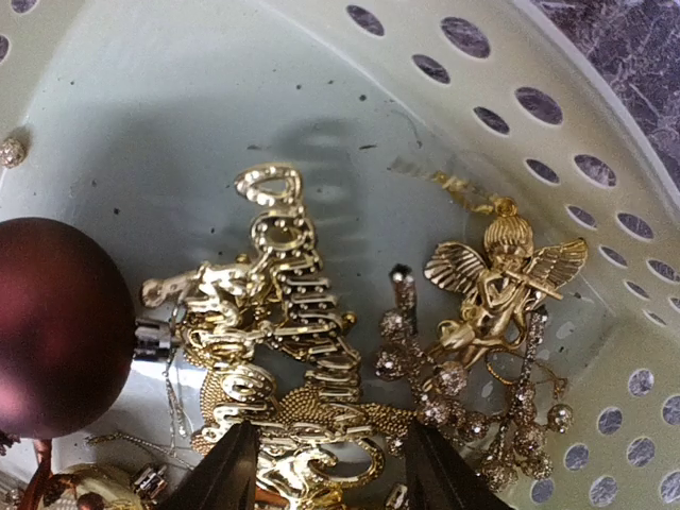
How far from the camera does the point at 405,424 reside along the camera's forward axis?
93 mm

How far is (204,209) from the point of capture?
0.278ft

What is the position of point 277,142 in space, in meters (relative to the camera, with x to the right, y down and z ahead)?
(-0.012, -0.026, 0.082)

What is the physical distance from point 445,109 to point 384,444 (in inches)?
3.53

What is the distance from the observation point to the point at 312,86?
0.258ft

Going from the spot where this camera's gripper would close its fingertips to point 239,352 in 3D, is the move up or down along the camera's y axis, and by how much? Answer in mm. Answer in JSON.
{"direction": "up", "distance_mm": 27}

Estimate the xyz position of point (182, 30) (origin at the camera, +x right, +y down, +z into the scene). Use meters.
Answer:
(-0.037, -0.056, 0.073)

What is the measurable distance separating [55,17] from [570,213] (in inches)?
5.32

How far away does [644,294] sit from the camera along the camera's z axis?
2.57 inches

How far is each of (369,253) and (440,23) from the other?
5.6 cm

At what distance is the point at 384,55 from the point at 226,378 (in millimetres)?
86

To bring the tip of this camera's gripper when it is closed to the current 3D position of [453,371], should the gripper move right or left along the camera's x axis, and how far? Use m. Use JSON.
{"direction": "right", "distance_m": 0.031}

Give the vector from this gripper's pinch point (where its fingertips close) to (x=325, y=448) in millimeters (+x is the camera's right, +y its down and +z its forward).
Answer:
(-2, 4, 3)

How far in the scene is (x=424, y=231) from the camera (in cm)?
8.7

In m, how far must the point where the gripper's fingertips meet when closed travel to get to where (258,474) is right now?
0.027

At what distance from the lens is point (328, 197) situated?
85 millimetres

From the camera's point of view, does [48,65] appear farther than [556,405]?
No

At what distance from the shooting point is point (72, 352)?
6.2 cm

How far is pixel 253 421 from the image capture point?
0.305 feet

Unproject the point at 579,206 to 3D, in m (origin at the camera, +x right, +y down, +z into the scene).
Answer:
(0.051, -0.010, 0.062)

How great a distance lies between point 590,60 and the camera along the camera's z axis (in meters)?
0.077

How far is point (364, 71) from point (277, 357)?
0.074 m

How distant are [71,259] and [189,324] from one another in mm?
34
